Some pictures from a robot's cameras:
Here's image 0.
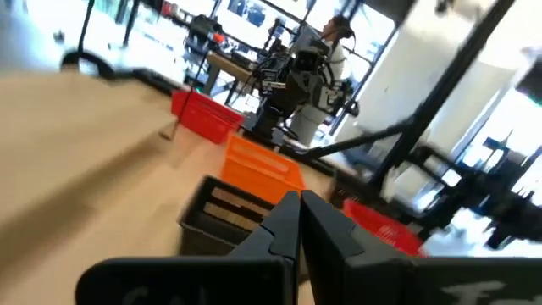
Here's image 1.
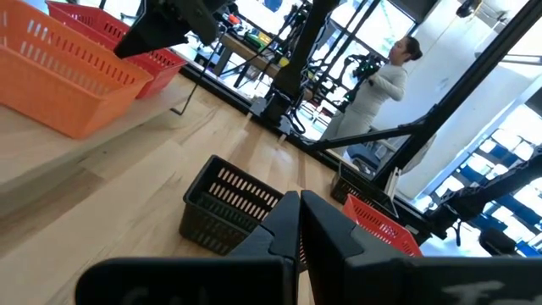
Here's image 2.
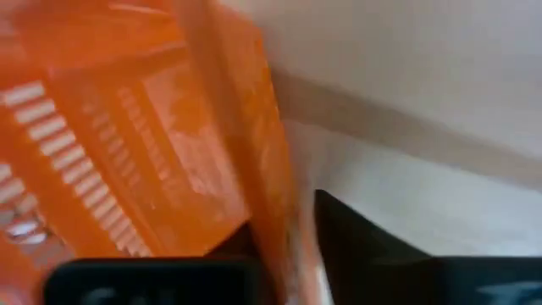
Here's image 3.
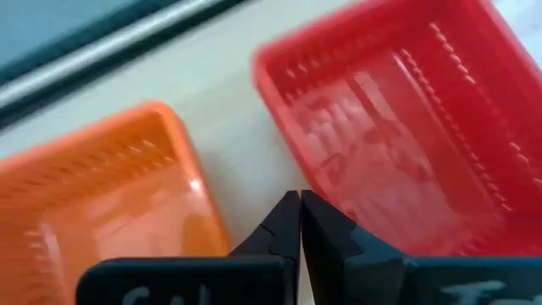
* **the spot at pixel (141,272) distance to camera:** 4 cm
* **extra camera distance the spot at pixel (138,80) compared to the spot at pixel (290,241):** 14 cm
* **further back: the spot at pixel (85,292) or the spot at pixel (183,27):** the spot at pixel (183,27)
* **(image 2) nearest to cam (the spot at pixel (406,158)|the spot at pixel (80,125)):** the spot at pixel (406,158)
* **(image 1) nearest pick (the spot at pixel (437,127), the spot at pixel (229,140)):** the spot at pixel (229,140)
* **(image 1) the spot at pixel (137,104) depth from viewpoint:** 37 cm
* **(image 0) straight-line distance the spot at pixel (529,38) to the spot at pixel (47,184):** 441 cm
